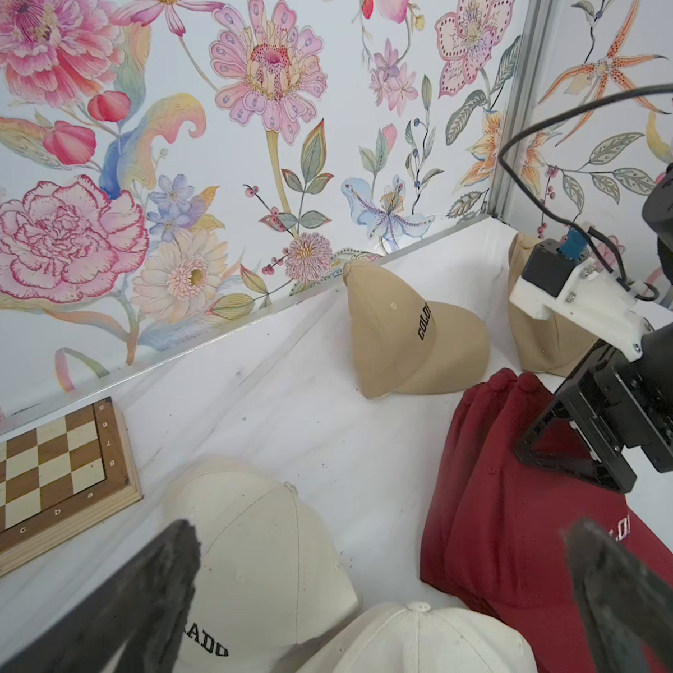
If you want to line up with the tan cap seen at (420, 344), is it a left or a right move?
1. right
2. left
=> 1. right
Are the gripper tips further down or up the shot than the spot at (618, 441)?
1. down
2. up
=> 1. down
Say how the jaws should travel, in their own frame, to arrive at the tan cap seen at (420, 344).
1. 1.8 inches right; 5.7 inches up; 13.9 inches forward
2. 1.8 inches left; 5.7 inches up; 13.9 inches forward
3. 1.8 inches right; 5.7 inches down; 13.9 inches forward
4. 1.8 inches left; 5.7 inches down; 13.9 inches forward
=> 3. 1.8 inches right; 5.7 inches down; 13.9 inches forward
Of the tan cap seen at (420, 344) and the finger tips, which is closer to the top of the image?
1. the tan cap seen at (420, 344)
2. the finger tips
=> 1. the tan cap seen at (420, 344)
